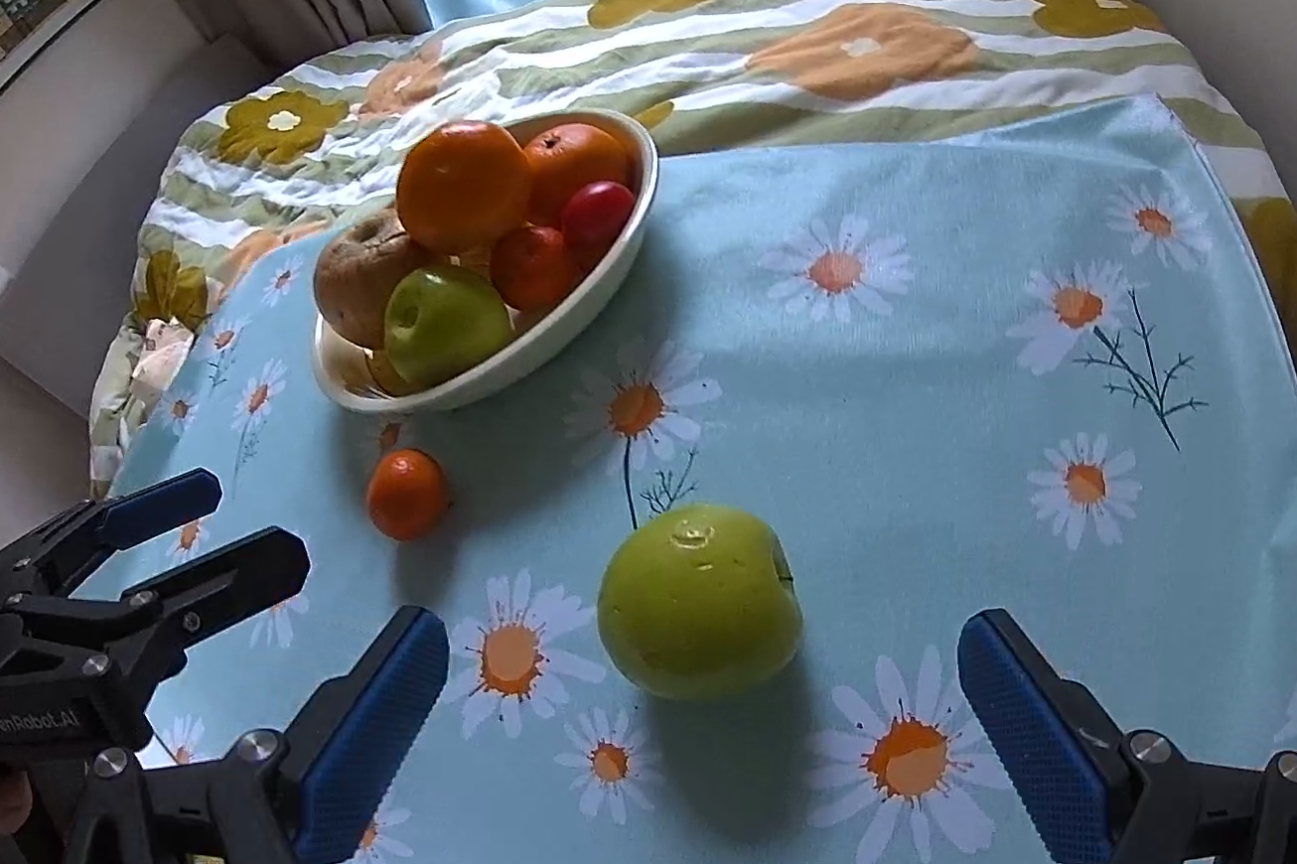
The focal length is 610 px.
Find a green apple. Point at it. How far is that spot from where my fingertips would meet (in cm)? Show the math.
Where the fingertips would meet: at (703, 612), depth ≈ 12.9 cm
Green apple: at (696, 603), depth ≈ 13.7 cm
Forward = object depth - fingertip depth = 13.7 - 12.9 = 0.8 cm
Right of the fingertips ≈ -0.1 cm
Down from the fingertips ≈ 0.0 cm
Straight-line distance = √(forward² + right² + down²) = √(0.8² + (-0.1)² + 0.0²) = 0.8 cm
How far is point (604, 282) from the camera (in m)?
0.224
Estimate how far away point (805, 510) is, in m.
0.192
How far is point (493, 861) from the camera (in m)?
0.160
